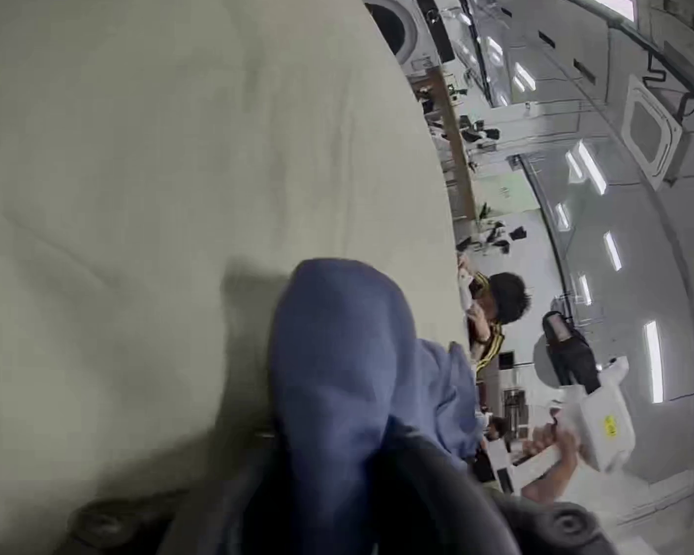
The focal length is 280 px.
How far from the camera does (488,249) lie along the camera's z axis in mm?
3939

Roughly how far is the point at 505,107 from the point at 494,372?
613.5 centimetres

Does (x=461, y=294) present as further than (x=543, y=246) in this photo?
No

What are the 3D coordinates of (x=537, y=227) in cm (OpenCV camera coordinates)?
(622.3, -169.0, 776.2)

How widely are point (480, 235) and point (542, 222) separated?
603.7cm

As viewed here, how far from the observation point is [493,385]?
3.255 metres

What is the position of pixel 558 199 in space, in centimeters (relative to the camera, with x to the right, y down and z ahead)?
(708.1, -268.4, 749.5)

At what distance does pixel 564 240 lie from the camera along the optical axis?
7.425 m

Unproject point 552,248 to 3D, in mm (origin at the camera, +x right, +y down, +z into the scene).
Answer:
(6585, -1012, 7456)

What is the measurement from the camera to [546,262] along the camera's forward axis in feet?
23.890

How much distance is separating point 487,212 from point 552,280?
5347mm

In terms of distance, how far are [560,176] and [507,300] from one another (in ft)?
30.977

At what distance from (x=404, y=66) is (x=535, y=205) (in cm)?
449.0

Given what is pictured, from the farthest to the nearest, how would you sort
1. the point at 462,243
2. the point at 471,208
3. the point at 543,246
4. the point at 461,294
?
the point at 543,246 → the point at 462,243 → the point at 471,208 → the point at 461,294

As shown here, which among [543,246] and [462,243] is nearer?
[462,243]

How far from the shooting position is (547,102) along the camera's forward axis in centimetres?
498.9

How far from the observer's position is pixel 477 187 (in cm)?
502.5

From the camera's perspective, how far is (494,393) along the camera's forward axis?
324.2cm

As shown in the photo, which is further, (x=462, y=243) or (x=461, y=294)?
(x=462, y=243)

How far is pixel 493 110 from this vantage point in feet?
18.051

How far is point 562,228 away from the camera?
752.3 cm

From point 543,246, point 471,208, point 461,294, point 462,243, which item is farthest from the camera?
point 543,246

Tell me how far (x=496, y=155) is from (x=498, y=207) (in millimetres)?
2425
